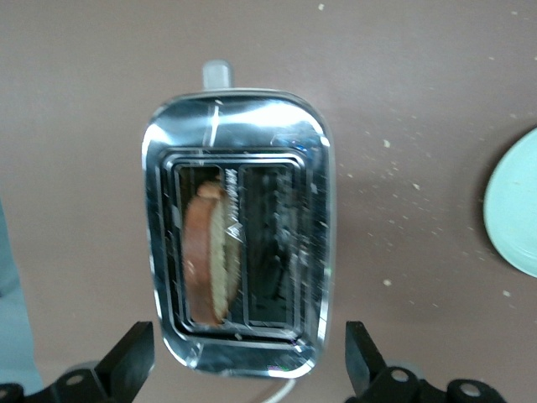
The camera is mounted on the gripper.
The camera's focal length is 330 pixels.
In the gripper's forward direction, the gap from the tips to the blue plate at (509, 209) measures 23.1 centimetres.
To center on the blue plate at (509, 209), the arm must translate right.
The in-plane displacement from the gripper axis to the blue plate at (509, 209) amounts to 29.9 centimetres to the right and 3.7 centimetres up.
